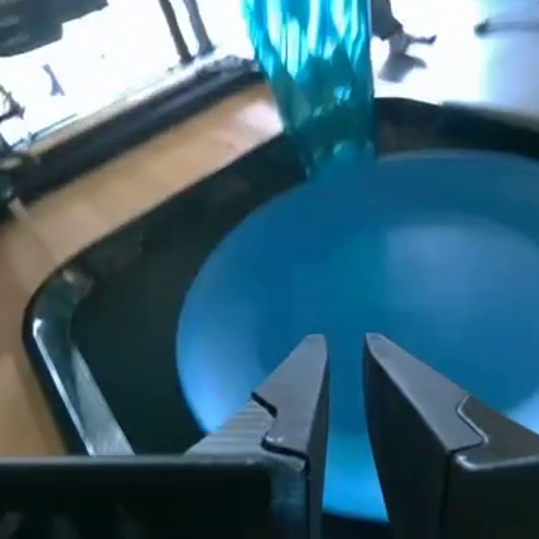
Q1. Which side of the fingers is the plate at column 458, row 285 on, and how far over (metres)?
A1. About 0.076 metres right, I think.

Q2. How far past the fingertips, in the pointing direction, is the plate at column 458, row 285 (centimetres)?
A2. Approx. 15.3 centimetres.

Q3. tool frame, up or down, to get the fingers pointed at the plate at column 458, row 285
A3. Move down.

